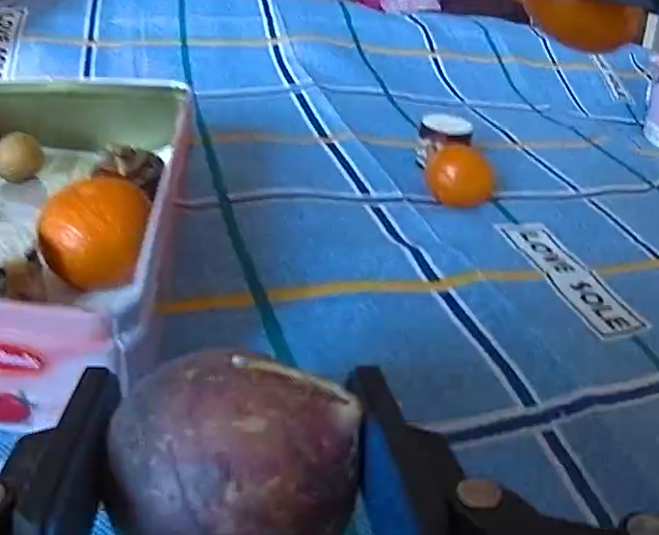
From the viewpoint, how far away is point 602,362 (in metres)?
0.22

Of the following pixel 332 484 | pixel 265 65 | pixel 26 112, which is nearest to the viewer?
pixel 332 484

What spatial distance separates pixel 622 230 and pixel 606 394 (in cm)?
15.8

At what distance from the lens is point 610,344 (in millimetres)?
231

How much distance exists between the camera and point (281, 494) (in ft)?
0.28

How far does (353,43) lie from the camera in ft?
1.64

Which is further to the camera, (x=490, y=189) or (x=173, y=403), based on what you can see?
(x=490, y=189)

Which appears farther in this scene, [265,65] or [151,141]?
[265,65]

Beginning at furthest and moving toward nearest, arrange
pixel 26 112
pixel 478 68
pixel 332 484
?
pixel 478 68
pixel 26 112
pixel 332 484

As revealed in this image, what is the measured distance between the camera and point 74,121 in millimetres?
300

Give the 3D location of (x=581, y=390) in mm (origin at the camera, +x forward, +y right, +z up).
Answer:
(204, 96, -46)

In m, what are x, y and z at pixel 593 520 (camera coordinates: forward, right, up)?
(0.156, 0.084, -0.077)

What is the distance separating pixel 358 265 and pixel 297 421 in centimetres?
16.5

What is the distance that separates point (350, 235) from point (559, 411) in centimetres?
12.7

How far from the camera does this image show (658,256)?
0.31 m

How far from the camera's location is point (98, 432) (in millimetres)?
93

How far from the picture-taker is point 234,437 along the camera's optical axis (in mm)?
86

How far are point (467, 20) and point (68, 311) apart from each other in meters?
0.56

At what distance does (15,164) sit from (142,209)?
10.9cm

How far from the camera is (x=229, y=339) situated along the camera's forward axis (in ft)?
0.67

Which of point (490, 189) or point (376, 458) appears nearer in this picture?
point (376, 458)

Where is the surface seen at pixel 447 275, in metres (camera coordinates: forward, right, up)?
(0.258, 0.052, -0.004)

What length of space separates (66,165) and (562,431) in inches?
10.71
